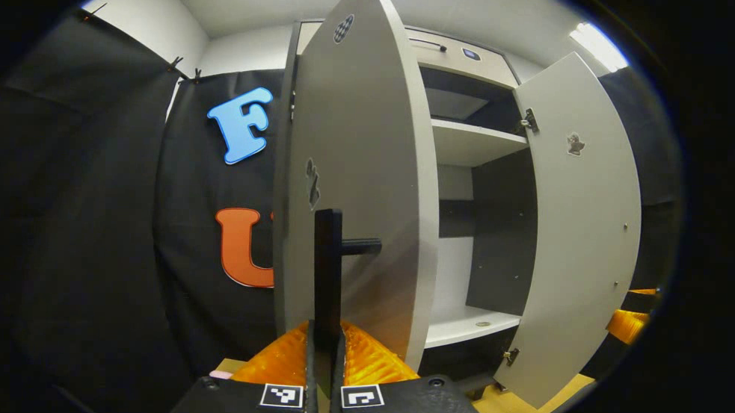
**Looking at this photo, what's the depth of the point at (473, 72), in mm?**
Approximately 393 mm.

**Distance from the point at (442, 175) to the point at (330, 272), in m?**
Approximately 0.597 m.

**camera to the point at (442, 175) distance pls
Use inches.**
Approximately 25.5 in.

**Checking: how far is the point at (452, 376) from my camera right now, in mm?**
Approximately 437 mm.

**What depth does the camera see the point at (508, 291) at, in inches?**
Approximately 18.6 in.

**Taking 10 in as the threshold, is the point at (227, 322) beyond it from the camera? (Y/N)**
Y.

